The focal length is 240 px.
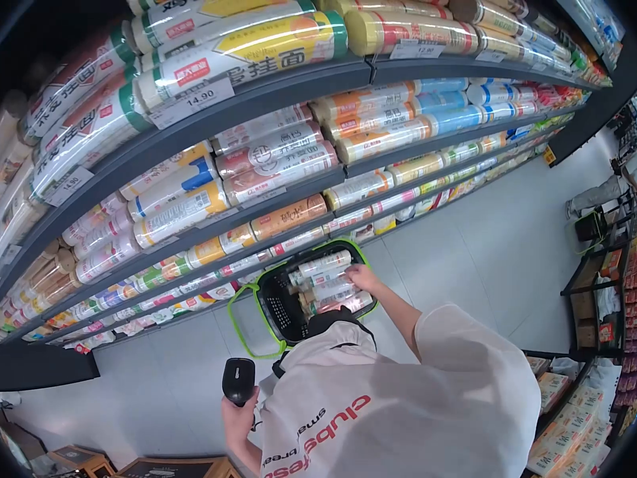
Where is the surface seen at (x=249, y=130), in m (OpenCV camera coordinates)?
(-0.158, -0.248, 0.504)

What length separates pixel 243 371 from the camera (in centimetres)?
41.8

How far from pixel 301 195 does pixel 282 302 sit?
94.7 centimetres

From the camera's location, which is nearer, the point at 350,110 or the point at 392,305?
the point at 350,110

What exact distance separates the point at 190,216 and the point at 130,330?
1.390m

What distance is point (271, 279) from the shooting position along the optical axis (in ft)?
3.788

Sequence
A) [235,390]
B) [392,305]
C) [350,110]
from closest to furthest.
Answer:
[235,390] < [350,110] < [392,305]

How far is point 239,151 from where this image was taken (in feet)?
1.610

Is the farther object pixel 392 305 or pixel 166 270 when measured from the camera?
pixel 166 270

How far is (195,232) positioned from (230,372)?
31.3 cm

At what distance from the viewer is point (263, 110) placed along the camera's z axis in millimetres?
257

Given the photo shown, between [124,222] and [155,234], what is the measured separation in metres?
0.121

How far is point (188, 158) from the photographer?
0.451 metres

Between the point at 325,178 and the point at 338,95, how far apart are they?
19.4 cm

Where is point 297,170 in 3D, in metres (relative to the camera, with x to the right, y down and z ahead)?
(-0.042, -0.138, 0.477)

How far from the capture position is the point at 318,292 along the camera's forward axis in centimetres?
110.9

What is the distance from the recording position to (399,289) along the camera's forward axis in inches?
61.26

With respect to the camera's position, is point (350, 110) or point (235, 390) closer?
point (235, 390)

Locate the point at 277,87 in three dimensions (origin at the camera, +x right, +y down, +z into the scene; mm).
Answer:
(-46, -173, 236)

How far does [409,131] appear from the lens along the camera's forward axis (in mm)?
517

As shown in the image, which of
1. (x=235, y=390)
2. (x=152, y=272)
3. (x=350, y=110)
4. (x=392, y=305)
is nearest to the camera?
(x=235, y=390)

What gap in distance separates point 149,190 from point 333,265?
872 mm

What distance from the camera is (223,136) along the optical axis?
1.619 ft
